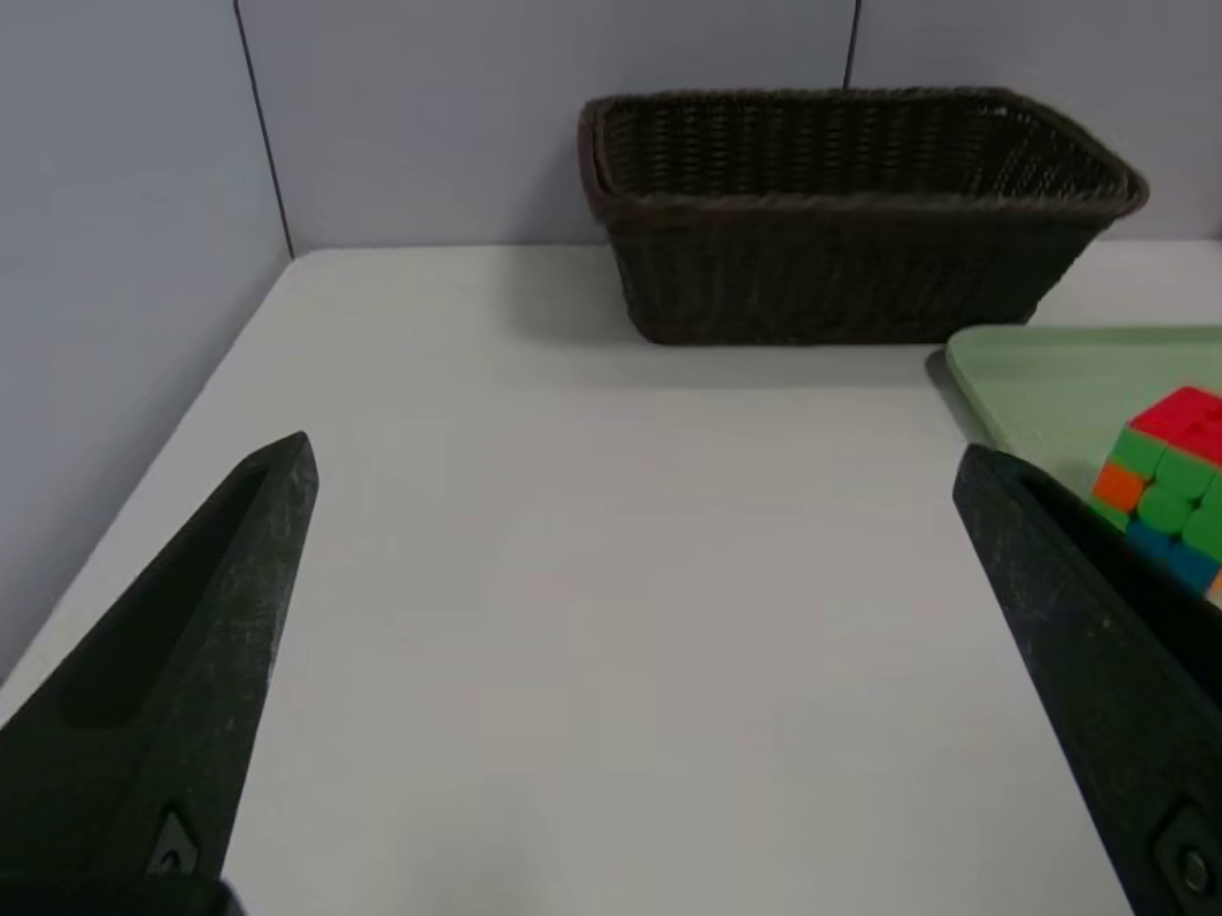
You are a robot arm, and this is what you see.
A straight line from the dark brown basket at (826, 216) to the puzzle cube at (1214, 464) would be 0.201 m long.
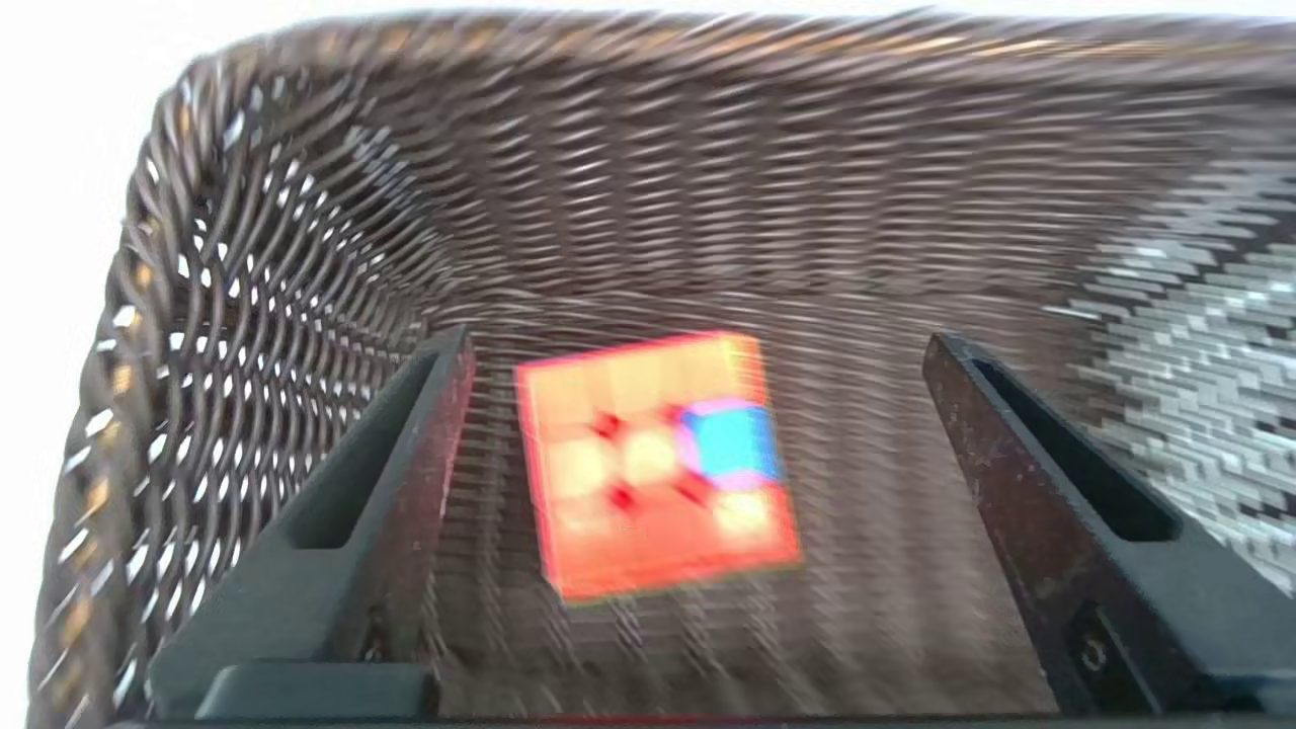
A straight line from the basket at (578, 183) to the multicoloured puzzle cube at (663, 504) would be 0.097 m long.
